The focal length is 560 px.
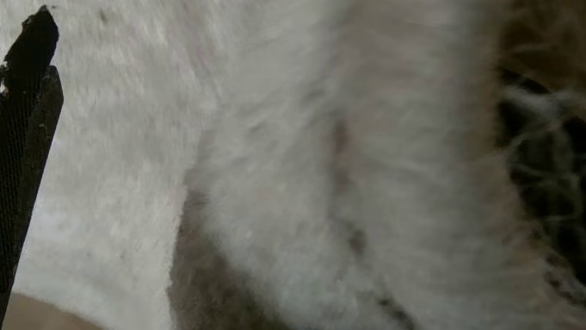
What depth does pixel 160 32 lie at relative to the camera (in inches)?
8.34

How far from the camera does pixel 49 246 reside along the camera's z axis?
0.448 meters

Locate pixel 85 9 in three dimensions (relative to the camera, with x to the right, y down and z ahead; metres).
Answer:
(-0.082, -0.061, 0.209)

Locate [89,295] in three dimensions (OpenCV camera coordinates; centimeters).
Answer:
(-18.5, 11.8, 49.5)

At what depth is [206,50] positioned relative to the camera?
0.701 ft

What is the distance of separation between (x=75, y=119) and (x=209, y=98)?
0.296 feet

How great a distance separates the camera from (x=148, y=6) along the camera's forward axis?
0.664ft

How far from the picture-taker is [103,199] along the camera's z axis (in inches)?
13.26

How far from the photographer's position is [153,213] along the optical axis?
322mm

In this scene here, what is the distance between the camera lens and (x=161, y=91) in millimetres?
239

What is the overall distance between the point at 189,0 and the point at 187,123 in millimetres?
68

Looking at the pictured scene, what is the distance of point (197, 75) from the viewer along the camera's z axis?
0.740 feet

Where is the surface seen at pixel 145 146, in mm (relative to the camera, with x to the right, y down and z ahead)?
(-75, -9, 275)

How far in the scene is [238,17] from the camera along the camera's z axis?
7.68 inches
